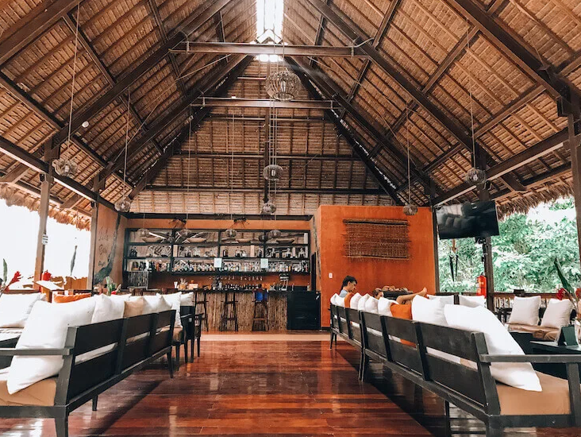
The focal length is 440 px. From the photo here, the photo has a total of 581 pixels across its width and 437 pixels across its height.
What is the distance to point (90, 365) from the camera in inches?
105

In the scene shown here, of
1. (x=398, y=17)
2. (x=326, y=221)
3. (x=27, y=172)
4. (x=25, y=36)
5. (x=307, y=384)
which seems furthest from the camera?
(x=326, y=221)

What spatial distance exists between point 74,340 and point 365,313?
2.69 metres

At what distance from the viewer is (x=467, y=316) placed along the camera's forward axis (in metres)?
2.41

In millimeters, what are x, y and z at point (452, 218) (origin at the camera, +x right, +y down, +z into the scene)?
(3763, -9, 10232)

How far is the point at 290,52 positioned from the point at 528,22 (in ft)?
13.5

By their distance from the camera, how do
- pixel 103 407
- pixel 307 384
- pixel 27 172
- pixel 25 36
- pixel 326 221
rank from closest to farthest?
pixel 103 407 < pixel 307 384 < pixel 25 36 < pixel 27 172 < pixel 326 221

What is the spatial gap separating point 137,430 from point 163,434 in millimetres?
208

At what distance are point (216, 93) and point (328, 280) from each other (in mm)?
5676

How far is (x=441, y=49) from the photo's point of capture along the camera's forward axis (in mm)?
7228

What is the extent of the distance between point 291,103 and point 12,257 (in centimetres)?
762

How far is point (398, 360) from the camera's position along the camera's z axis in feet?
11.5

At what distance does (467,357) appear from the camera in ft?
7.47

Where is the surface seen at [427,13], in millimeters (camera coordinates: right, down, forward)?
(2117, -3161, 6798)

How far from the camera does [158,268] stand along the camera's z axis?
477 inches

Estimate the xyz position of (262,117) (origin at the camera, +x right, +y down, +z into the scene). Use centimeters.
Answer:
(-77, -275, 1200)

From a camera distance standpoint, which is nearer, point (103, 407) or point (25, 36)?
point (103, 407)

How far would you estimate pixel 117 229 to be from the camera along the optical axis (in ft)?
39.1

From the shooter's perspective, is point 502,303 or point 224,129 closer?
point 502,303

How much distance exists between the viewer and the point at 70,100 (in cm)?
771

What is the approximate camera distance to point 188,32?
8.10m

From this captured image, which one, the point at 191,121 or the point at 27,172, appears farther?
the point at 191,121

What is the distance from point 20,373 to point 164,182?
36.6ft
